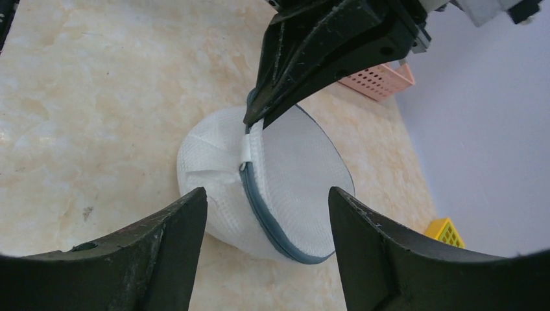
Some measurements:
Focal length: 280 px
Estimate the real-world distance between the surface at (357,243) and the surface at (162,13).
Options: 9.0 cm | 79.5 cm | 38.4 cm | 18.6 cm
38.4 cm
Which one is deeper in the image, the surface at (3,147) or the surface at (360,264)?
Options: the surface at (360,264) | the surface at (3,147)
the surface at (3,147)
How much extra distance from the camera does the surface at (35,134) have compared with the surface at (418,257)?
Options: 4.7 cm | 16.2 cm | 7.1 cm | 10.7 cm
16.2 cm
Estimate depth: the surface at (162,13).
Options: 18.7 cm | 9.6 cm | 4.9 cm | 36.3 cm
36.3 cm
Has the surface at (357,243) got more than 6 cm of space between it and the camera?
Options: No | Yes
Yes
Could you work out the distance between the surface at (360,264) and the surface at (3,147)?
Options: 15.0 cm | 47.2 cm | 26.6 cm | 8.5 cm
26.6 cm
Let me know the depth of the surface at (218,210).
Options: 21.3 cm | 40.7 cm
21.3 cm
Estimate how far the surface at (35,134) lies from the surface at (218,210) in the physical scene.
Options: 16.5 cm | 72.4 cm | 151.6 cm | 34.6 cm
16.5 cm
